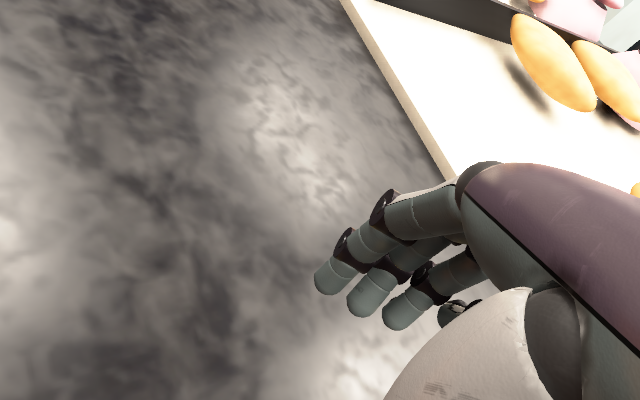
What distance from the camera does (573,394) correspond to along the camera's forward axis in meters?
0.073

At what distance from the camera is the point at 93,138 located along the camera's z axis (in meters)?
0.449

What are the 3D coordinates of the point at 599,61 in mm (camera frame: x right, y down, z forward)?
(697, -346, 1281)

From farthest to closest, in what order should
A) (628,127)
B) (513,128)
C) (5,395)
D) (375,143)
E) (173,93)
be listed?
(628,127), (513,128), (375,143), (173,93), (5,395)

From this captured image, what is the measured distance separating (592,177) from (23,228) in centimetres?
101.4

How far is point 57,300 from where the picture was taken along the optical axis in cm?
35.5

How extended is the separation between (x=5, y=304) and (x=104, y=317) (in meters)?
0.062

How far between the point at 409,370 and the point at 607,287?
0.117 ft

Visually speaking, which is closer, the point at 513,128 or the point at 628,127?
the point at 513,128

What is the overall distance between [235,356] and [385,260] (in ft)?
0.769

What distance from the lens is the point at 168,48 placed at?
0.573 metres

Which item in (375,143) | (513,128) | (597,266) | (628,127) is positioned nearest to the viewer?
(597,266)

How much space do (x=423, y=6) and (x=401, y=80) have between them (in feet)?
0.928

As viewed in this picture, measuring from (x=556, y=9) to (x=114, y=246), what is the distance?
1.462 metres

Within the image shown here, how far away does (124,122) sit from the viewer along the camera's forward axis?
478 mm

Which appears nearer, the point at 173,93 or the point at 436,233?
the point at 436,233

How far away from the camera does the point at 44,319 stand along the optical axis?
0.344 meters

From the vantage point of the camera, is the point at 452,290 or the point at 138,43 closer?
the point at 452,290

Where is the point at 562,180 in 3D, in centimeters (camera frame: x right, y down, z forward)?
(4.7, -0.4, 10.0)

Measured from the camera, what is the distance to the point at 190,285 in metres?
0.419

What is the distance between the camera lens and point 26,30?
1.563 ft

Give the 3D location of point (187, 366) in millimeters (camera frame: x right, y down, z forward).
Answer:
(-98, 123, 379)

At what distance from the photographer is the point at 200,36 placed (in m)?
0.618
